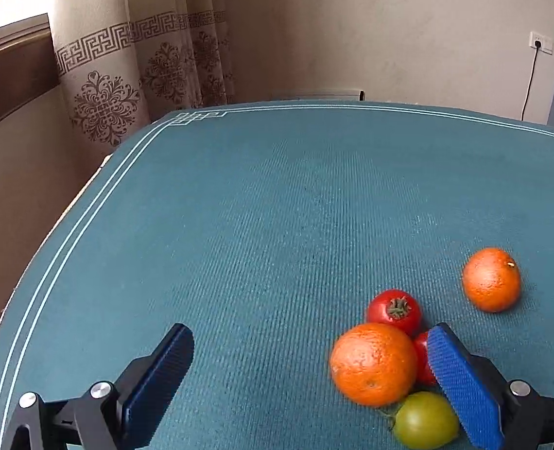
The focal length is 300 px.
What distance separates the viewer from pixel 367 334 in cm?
11.5

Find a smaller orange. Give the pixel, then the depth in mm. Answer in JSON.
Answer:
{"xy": [491, 278], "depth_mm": 134}

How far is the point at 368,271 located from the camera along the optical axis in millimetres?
180

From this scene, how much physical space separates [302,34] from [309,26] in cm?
4.9

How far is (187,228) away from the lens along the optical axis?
221 millimetres

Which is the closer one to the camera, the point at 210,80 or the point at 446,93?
the point at 210,80

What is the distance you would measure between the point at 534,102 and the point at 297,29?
1.304m

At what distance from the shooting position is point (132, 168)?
0.987ft

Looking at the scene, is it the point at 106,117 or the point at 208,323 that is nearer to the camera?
the point at 208,323

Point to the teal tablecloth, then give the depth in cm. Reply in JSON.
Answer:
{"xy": [263, 217], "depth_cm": 22.3}

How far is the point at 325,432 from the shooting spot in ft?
0.369

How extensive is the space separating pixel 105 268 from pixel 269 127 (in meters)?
0.239

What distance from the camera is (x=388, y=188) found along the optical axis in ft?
0.786

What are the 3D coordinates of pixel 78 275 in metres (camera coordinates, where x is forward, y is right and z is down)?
(0.195, -0.157, 0.036)

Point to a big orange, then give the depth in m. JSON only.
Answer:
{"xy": [373, 363], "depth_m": 0.106}

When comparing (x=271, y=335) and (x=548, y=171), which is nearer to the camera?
(x=271, y=335)

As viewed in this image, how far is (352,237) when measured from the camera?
0.663ft

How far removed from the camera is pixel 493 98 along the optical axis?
1129 millimetres

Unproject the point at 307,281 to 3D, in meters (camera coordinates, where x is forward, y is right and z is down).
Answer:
(0.178, 0.018, 0.034)

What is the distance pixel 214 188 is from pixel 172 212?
42mm
